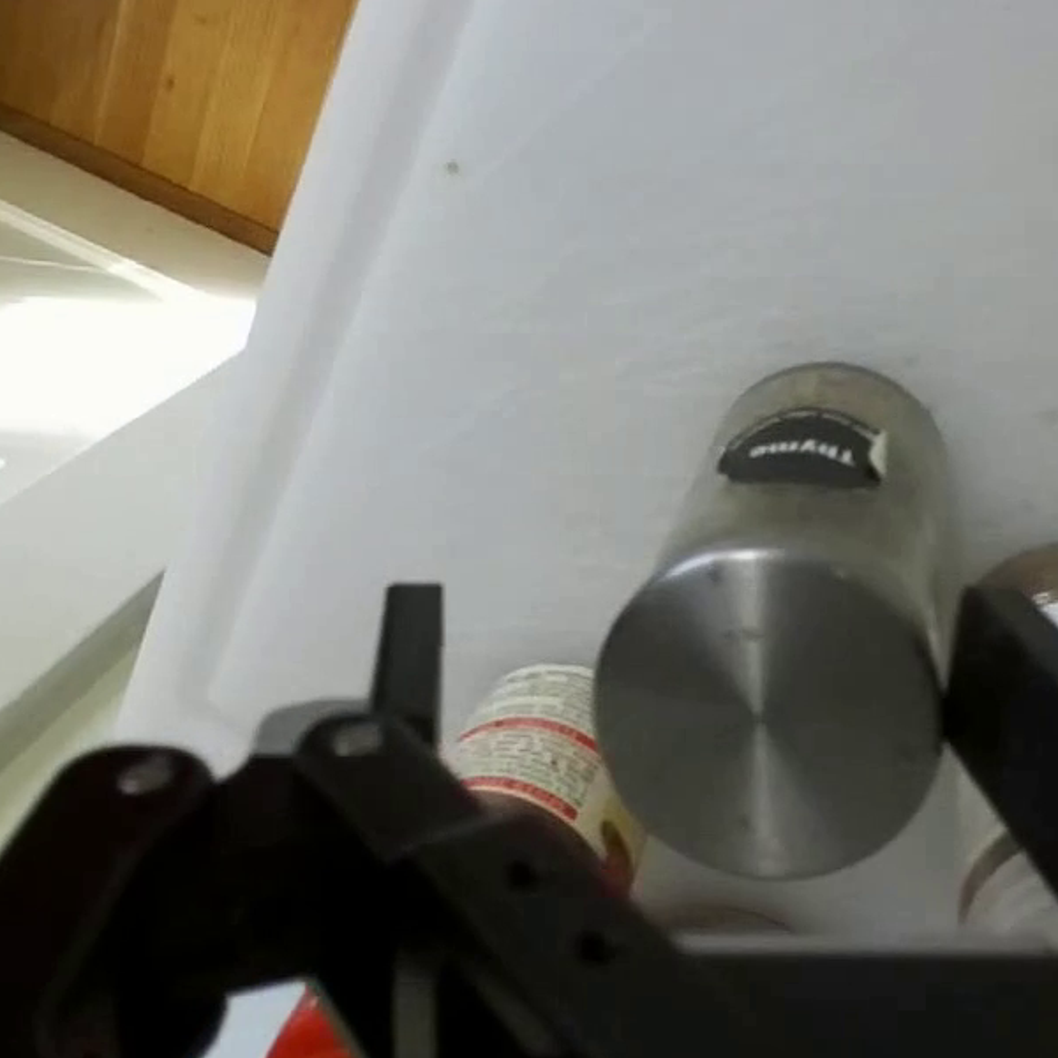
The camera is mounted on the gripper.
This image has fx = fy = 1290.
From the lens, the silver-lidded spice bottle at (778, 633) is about 15.9 centimeters away.
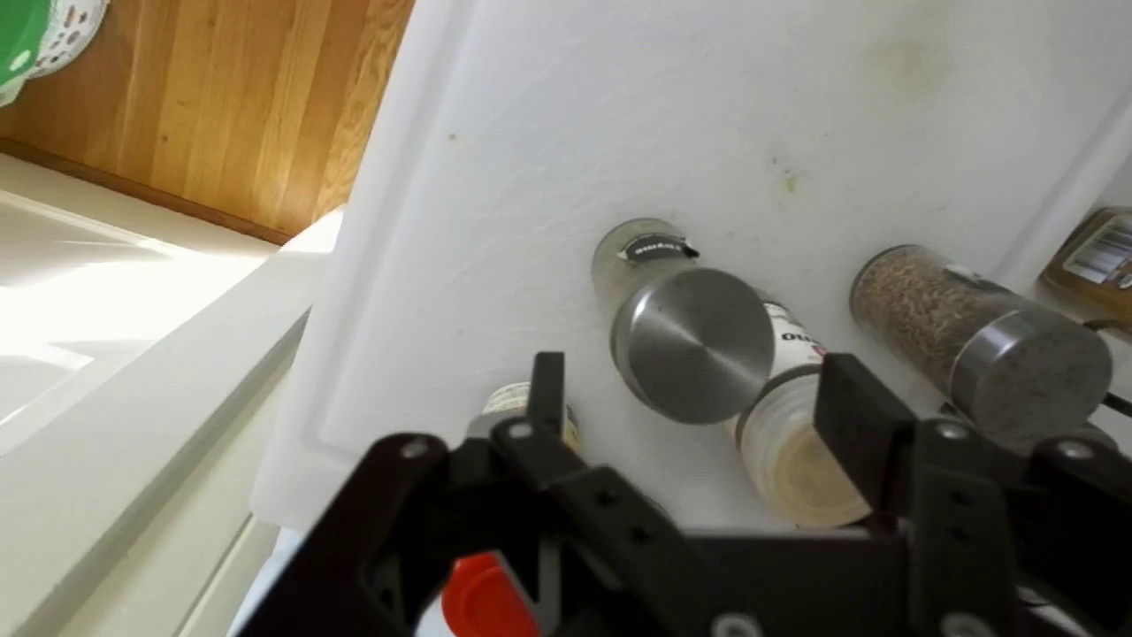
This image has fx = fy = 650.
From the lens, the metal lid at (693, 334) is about 18.0 centimeters away.
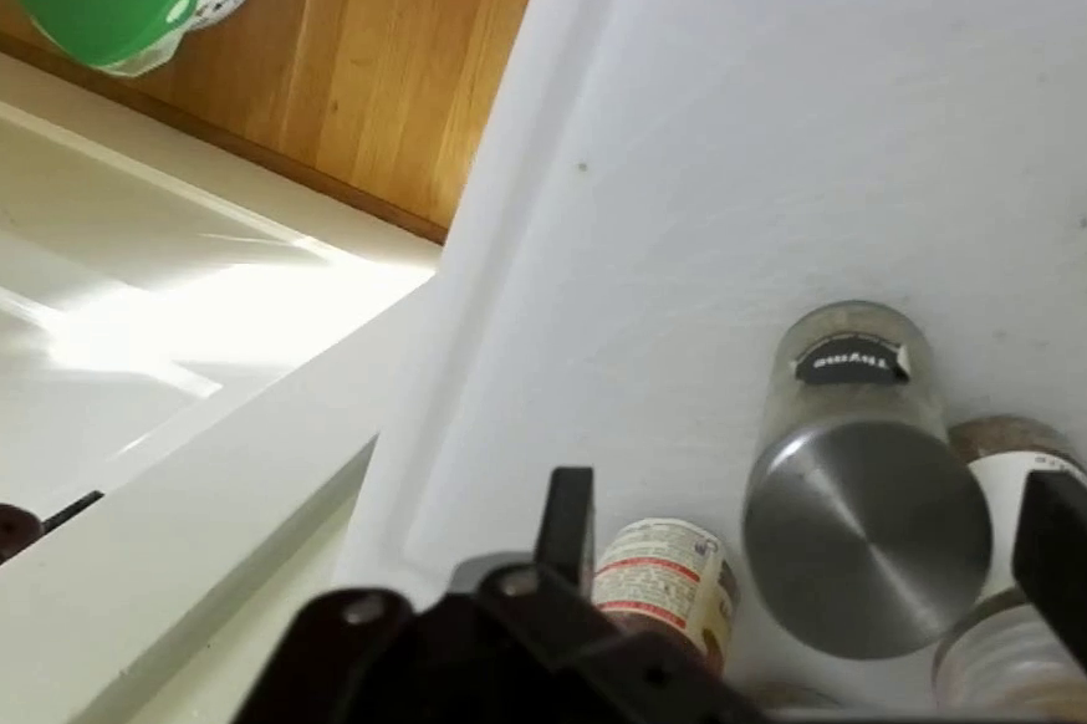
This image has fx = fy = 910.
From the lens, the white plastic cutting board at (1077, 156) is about 21.6 centimeters away.
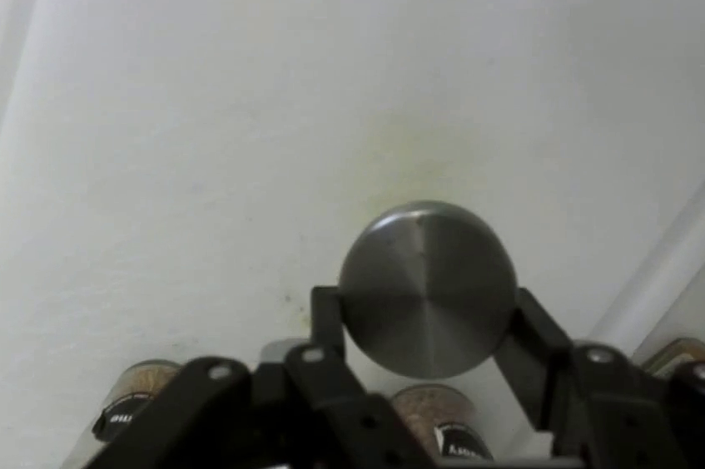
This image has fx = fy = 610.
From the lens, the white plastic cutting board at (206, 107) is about 22.4 centimeters away.
